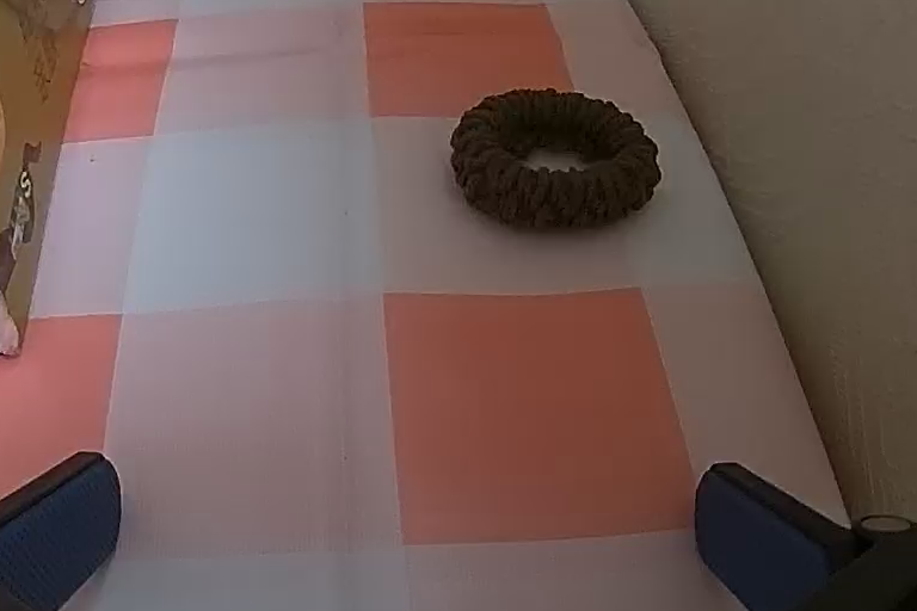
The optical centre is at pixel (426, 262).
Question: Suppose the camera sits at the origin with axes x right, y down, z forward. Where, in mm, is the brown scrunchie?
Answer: (21, -30, 203)

